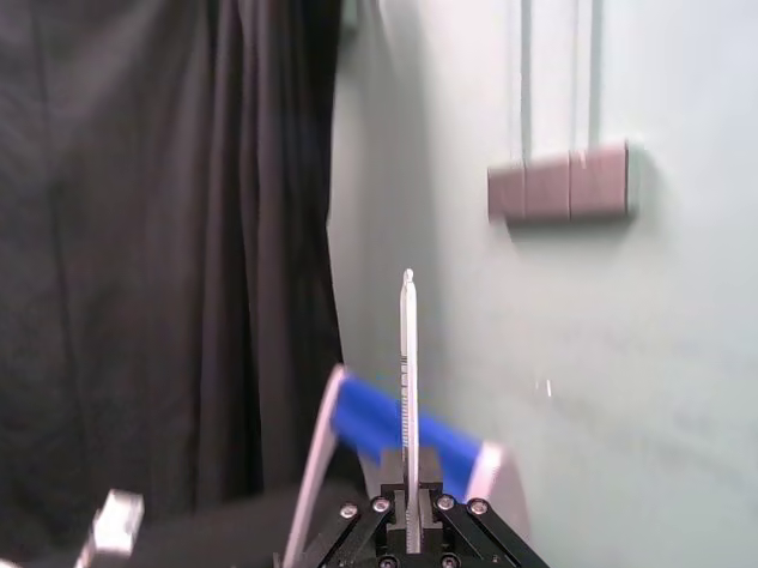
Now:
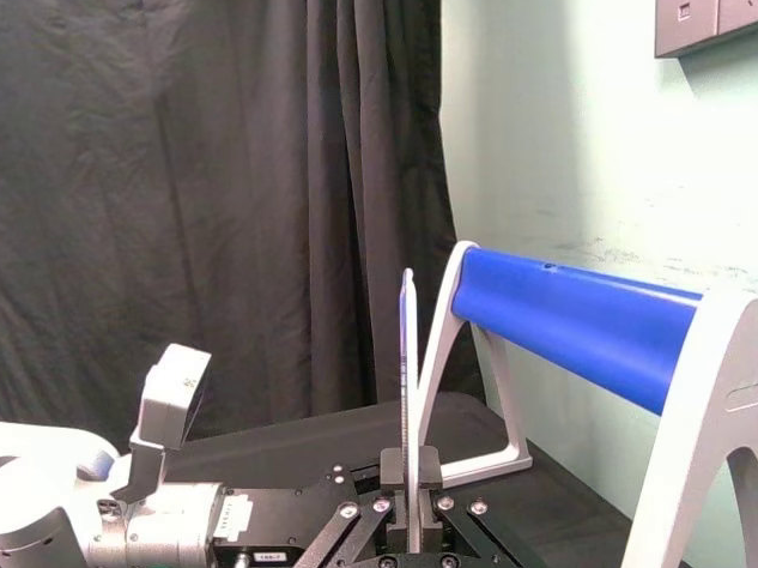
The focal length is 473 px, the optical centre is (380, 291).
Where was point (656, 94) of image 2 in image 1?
[491, 242]
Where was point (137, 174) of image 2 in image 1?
[20, 257]
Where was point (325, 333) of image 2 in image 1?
[213, 422]
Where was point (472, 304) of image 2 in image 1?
[346, 423]
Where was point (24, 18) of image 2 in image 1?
out of view
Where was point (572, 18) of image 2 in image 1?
[434, 170]
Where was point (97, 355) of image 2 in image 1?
out of view
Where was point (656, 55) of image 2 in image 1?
[489, 214]
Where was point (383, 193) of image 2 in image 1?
[276, 298]
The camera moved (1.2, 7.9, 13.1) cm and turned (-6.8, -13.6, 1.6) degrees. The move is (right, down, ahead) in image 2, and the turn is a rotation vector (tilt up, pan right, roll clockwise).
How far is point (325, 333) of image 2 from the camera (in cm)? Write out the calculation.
Same point in image 1: (213, 422)
Lens distortion: small
With the camera's turn undone = (213, 422) rotated by (6.8, 13.6, -1.6) degrees = (337, 361)
Disparity in y = 361 − 333 = 28 px
Pixels from centre = 361 − 291 = 70 px
Depth = (focal length × move down − pixels from centre × move ahead) ÷ disparity = (473 × 7.9 − 70 × 13.1) ÷ 28 = (3736.7 − 917) ÷ 28 = 2819.7 ÷ 28 = 100.7 cm
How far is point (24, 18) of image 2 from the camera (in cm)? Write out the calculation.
Same point in image 1: out of view, so can't triangulate
Estimated depth ≈ 106.1 cm
